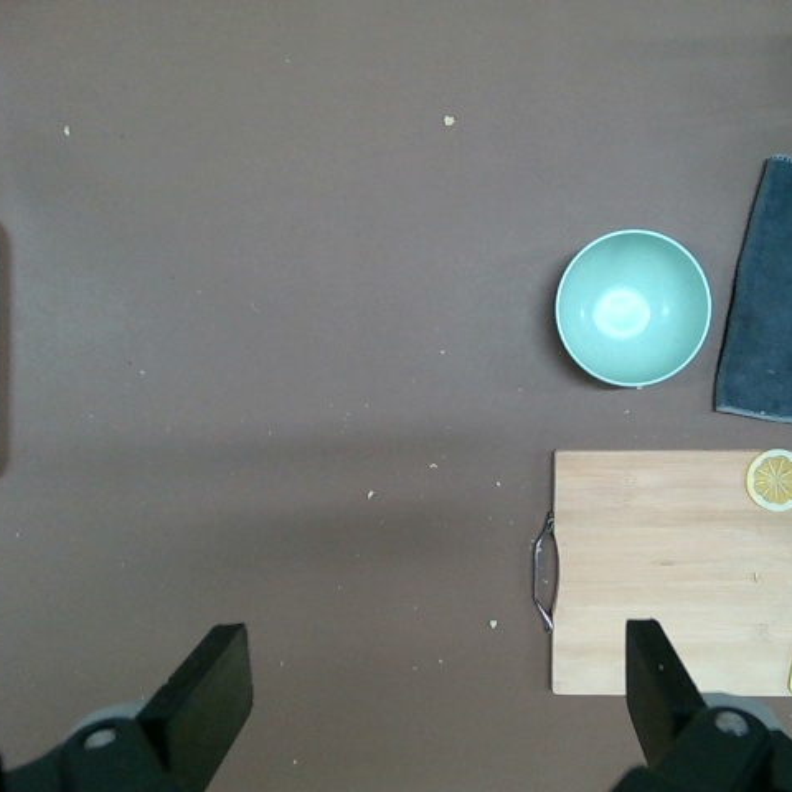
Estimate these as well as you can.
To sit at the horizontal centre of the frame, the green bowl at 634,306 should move left.
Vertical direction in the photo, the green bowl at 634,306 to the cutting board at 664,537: down.
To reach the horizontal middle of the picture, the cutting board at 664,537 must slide left.
